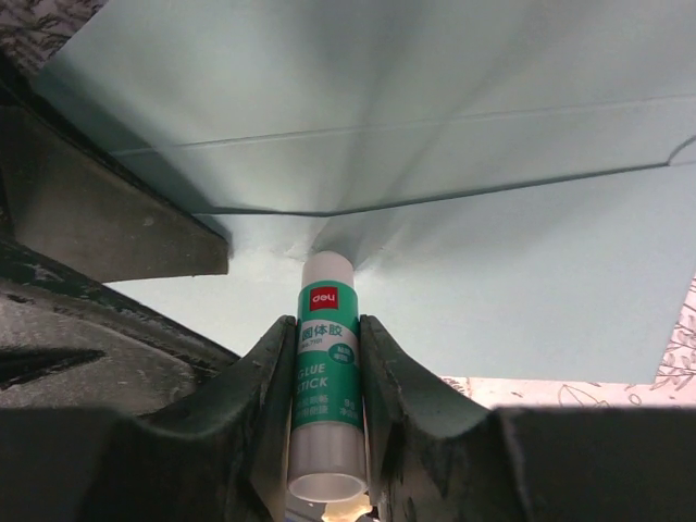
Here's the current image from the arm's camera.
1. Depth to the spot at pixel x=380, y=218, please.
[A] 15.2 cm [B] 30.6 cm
[A] 15.2 cm
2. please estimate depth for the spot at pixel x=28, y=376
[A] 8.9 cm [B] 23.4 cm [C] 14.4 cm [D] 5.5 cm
[A] 8.9 cm
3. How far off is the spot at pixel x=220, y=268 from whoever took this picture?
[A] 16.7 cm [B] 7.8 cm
[A] 16.7 cm
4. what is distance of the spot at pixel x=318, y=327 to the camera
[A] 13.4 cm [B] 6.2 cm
[A] 13.4 cm
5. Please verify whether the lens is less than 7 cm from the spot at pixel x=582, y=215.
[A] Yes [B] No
[B] No
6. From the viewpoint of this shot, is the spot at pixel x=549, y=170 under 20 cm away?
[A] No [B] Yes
[B] Yes
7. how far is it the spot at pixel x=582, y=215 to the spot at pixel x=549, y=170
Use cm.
1.8 cm
